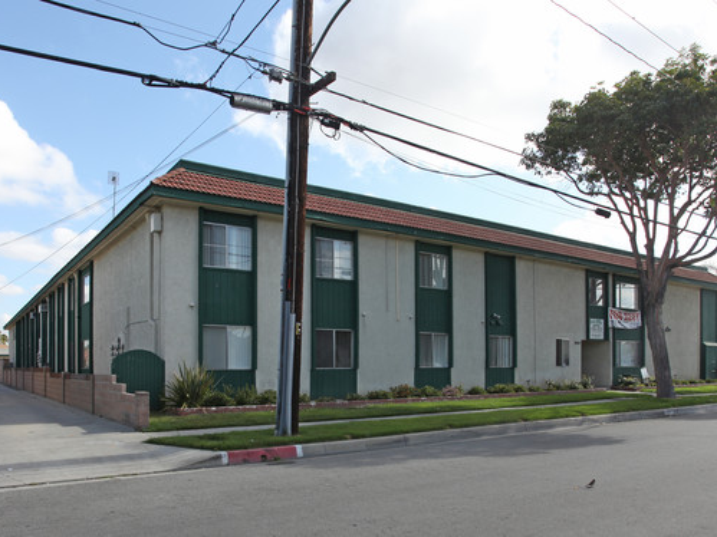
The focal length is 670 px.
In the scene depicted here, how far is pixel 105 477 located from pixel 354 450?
4.42 meters

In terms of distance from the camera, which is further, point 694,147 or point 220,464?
point 694,147

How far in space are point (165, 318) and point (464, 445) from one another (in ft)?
28.9

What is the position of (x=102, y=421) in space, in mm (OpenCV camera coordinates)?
(-5945, 3556, 15621)

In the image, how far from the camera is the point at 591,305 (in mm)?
30754

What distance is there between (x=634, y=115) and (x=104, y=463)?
18059mm

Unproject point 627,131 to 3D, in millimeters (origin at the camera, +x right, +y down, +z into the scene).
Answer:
(8473, -4328, 21263)

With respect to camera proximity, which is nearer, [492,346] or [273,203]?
[273,203]

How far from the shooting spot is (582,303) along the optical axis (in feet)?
99.1

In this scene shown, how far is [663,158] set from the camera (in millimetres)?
22722

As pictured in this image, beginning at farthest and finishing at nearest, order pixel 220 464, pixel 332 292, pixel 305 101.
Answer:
pixel 332 292 > pixel 305 101 > pixel 220 464

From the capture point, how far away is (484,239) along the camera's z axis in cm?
2520

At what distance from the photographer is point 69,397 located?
20.3 meters

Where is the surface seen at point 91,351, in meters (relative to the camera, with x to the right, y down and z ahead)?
(-9.95, 3.08, 25.03)

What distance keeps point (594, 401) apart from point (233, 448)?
15195 mm

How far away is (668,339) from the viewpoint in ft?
117

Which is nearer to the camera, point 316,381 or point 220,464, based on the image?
point 220,464

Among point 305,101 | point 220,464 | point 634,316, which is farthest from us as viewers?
point 634,316

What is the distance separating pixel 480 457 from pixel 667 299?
93.2ft

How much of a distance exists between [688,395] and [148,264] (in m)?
19.9

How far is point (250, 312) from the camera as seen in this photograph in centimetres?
1911

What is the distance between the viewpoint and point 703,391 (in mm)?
28862

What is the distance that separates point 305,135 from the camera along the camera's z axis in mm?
12591
